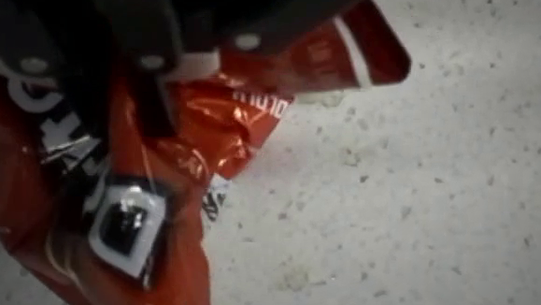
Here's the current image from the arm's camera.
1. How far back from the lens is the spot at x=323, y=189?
211 mm
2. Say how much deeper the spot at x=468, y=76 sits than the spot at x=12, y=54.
101 mm
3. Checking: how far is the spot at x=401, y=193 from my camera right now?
211 mm
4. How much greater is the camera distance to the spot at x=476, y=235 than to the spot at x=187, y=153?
50 mm
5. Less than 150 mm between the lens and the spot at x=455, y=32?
no
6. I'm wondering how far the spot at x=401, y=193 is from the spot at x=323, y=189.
24 mm
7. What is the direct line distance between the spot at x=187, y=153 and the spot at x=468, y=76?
111 mm
